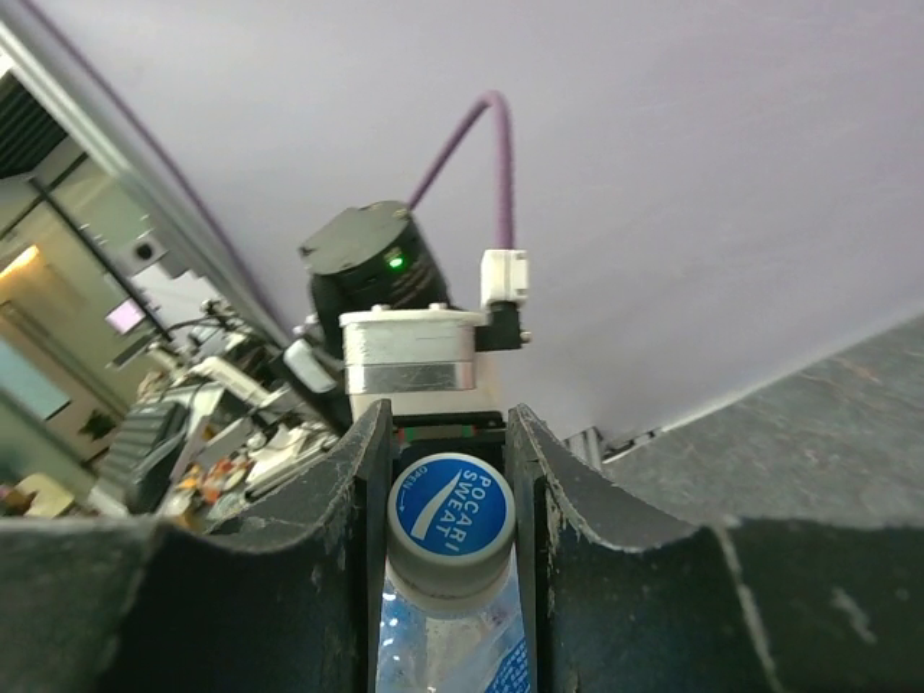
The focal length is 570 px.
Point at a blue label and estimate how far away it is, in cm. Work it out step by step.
Location: (451, 501)
Opposite edges: (402, 482), (498, 531)
Span in the image = sqrt((498 - 402)**2 + (531 - 482)**2) = 108 px
Actual span ~ 2.5 cm
Depth = focal length * actual span / span in the image = 570 * 2.5 / 108 = 13.2 cm
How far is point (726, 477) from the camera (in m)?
0.635
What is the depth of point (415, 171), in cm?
68.5
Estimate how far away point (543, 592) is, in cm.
9.6
